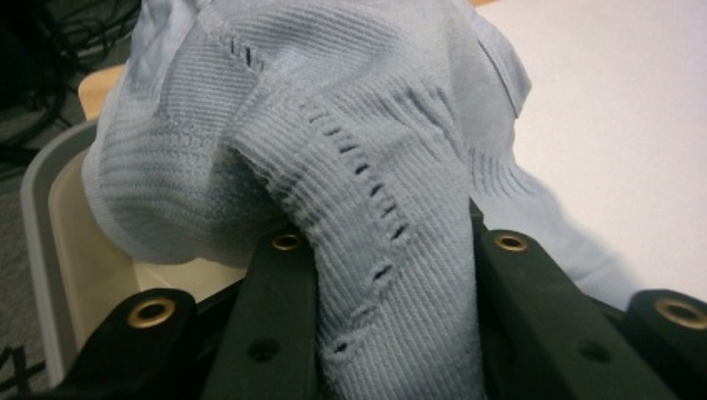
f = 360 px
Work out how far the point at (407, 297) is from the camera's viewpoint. 69 mm.
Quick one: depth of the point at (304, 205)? 72 mm.
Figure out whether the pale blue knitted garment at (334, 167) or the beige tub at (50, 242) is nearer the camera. The pale blue knitted garment.
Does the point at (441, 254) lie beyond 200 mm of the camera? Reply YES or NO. NO.
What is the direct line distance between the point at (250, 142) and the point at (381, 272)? 36 mm.
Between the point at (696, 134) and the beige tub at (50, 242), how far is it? 498 mm.
